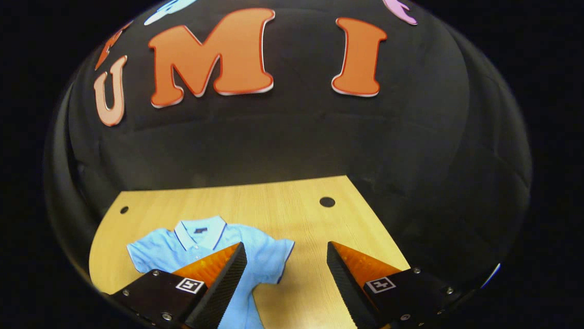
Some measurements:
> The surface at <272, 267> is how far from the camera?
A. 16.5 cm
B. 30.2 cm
B
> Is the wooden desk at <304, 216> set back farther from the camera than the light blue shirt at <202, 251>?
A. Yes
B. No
A
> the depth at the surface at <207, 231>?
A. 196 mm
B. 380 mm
B
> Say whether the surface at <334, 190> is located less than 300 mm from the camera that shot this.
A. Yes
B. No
B
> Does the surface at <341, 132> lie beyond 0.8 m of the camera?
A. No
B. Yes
A
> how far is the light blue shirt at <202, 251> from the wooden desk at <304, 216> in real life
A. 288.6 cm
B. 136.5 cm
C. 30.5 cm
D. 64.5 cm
C
